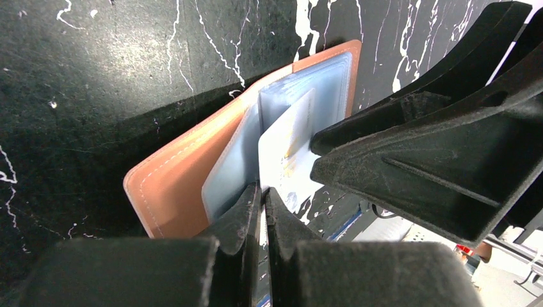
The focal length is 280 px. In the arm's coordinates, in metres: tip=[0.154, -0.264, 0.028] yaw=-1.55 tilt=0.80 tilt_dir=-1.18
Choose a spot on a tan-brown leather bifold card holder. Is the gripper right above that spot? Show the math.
Tan-brown leather bifold card holder: at (187, 182)
Where the gripper would land: (242, 175)
Offset right in the picture ≈ -0.038 m
Offset up in the picture ≈ 0.025 m (measured in the arm's xy plane; from this camera angle, the point appears below the landing spot)
Picture right, in the arm's axes = (cos(yaw), sin(yaw)) = (cos(-1.55), sin(-1.55)) = (0.021, -1.000)
Picture up, in the arm's axes = (-sin(yaw), cos(yaw)) = (1.000, 0.021)
Move = offset right * picture right + offset up * picture up = -0.038 * (0.021, -1.000) + 0.025 * (1.000, 0.021) = (0.024, 0.039) m
New position = tip + move = (0.154, -0.264) + (0.024, 0.039) = (0.178, -0.225) m
Length of the move = sqrt(0.024^2 + 0.039^2) = 0.046 m
Lined up (within 0.02 m)? 0.046 >= 0.02, so no
